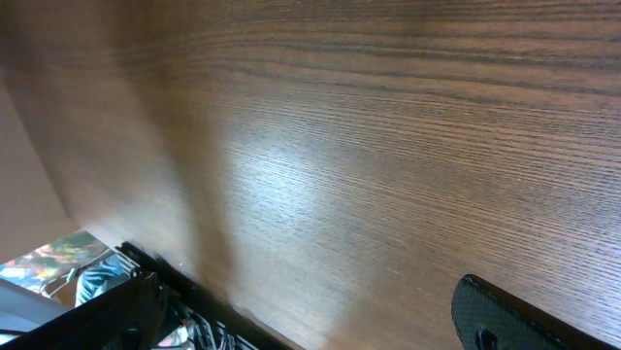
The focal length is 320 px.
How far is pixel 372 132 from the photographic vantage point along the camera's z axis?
0.20 m

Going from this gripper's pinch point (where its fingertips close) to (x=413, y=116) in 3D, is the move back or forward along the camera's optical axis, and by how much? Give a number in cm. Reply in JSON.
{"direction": "forward", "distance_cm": 8.8}

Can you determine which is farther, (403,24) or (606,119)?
(403,24)

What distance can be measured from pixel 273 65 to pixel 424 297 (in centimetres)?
20.1

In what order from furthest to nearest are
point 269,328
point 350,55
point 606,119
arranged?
point 269,328
point 350,55
point 606,119

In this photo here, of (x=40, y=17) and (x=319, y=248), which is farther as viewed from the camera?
(x=40, y=17)

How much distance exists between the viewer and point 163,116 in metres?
0.35

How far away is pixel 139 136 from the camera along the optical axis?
401mm

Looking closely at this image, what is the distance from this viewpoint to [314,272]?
0.29 metres

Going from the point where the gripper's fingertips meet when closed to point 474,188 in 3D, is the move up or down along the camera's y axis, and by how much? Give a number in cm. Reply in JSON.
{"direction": "up", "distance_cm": 2.7}

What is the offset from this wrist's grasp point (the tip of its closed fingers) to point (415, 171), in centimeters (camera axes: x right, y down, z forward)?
(6.7, -3.6, 10.0)

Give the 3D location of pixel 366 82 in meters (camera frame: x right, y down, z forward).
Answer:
(0.036, -0.056, 0.192)

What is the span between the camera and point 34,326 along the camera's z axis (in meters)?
0.38

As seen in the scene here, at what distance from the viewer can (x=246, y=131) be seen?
0.27 m

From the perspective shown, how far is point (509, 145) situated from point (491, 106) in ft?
0.07

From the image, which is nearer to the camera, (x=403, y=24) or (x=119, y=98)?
(x=403, y=24)

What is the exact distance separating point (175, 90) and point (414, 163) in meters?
0.25

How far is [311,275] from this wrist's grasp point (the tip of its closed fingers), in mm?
212

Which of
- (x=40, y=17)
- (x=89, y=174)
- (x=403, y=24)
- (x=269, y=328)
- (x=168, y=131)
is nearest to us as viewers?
(x=403, y=24)

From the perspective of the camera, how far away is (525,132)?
153 mm

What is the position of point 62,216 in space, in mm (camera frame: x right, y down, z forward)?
(-651, 112, 828)

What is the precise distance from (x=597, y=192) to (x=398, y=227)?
107 mm

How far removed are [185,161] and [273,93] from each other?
0.17 meters

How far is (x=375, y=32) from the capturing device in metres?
0.18

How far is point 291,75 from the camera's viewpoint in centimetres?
22.4

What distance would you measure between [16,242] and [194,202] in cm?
70.6

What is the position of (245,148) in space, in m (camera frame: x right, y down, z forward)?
(-0.057, -0.023, 0.285)
